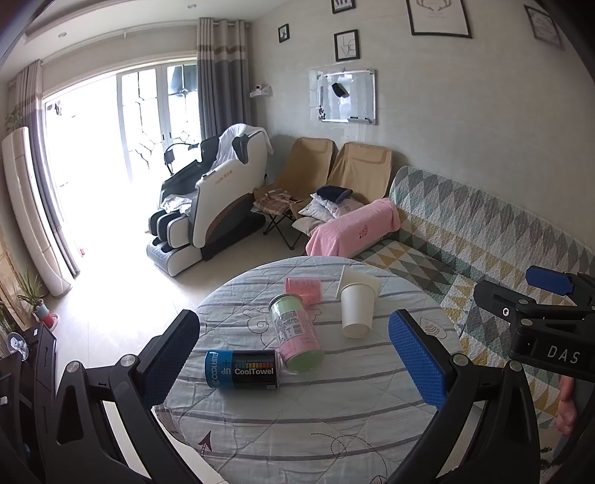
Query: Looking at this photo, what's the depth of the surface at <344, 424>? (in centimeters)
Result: Roughly 25.1 cm from the viewpoint.
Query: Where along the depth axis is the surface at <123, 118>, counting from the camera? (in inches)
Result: 68.6 in or so.
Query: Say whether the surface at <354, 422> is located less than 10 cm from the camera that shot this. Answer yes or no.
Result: no
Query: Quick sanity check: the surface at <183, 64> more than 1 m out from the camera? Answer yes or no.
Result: yes
